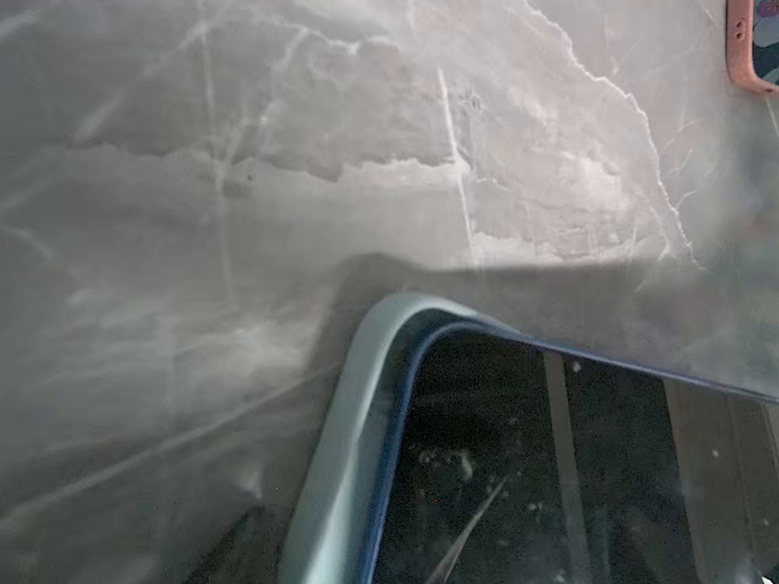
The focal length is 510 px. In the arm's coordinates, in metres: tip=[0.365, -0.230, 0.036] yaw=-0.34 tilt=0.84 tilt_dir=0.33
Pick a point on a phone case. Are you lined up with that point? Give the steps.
Phone case: pixel (327, 458)
Where the gripper would land if lowered straight down: (403, 516)
Error right in the picture ~ -0.012 m
Error up in the picture ~ 0.013 m
Picture right, in the arm's axes = (cos(yaw), sin(yaw)) = (cos(-0.34), sin(-0.34)) = (0.943, -0.333)
Picture up, in the arm's axes = (-sin(yaw), cos(yaw)) = (0.333, 0.943)
Move = error right * picture right + error up * picture up = -0.012 * (0.943, -0.333) + 0.013 * (0.333, 0.943) = (-0.007, 0.016) m
New position = tip + move = (0.365, -0.230) + (-0.007, 0.016) = (0.358, -0.214) m
Length of the move = sqrt((-0.007)**2 + 0.016**2) = 0.017 m
Lined up (within 0.02 m)? 0.017 < 0.02, so yes
